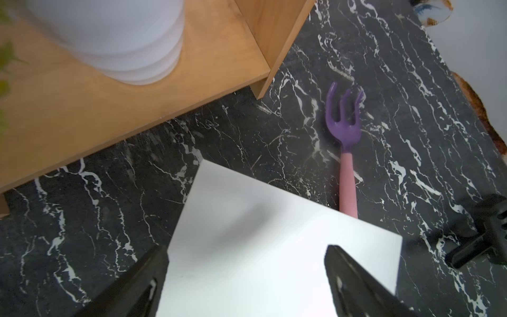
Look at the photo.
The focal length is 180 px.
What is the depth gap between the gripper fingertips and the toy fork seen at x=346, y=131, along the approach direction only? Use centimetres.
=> 23.5 centimetres
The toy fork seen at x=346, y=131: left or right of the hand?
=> right
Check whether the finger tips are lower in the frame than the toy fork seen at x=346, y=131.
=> yes
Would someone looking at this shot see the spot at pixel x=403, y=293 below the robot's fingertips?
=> yes
